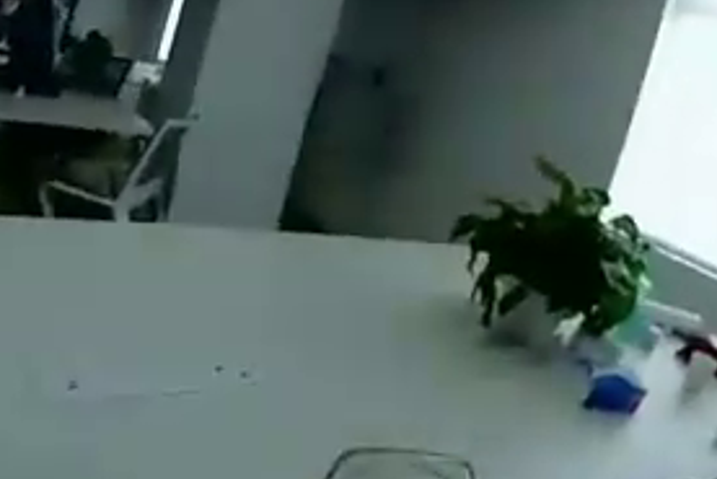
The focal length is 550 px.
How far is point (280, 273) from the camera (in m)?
1.086
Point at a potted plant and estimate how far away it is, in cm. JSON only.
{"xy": [555, 262], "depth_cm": 100.1}
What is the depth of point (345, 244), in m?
1.418
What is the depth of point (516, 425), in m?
0.766
